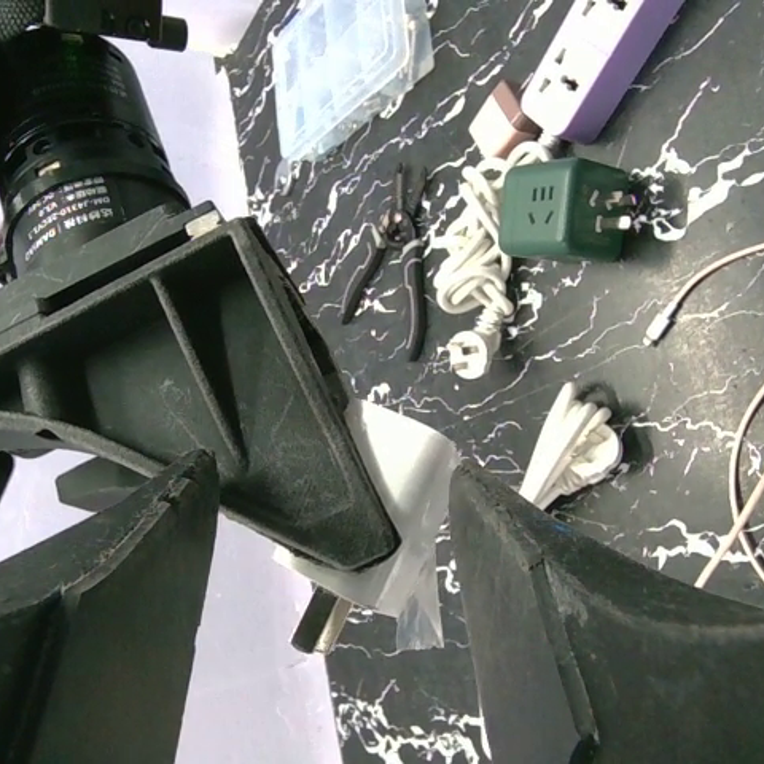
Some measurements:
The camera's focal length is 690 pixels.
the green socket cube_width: 7.9 cm
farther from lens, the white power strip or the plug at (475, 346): the plug
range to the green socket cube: 40.2 cm
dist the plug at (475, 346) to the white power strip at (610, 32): 21.2 cm
